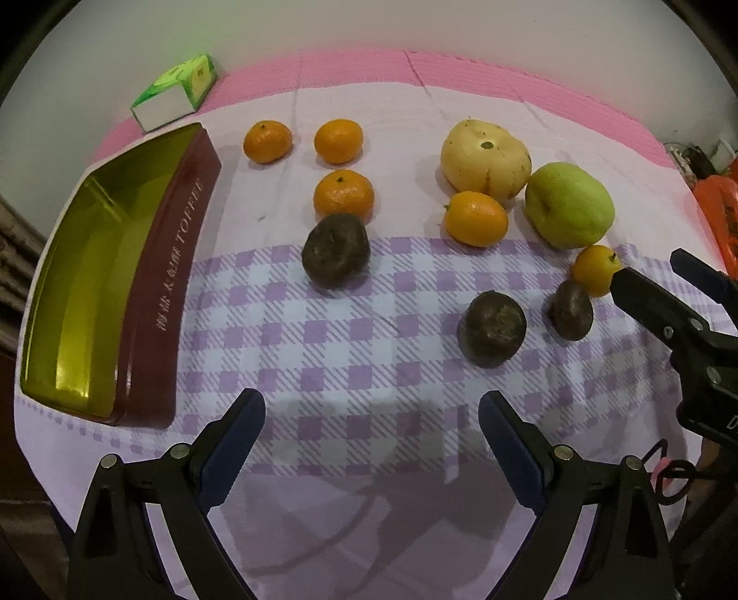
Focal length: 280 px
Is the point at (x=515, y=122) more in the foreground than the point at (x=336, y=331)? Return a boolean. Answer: false
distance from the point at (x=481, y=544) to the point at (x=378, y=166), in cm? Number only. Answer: 26.7
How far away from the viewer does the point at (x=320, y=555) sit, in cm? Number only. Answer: 11.0
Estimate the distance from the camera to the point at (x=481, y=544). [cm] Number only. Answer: 11.0
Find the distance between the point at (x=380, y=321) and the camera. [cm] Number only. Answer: 15.7
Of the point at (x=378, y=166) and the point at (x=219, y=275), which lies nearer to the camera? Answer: point at (x=219, y=275)
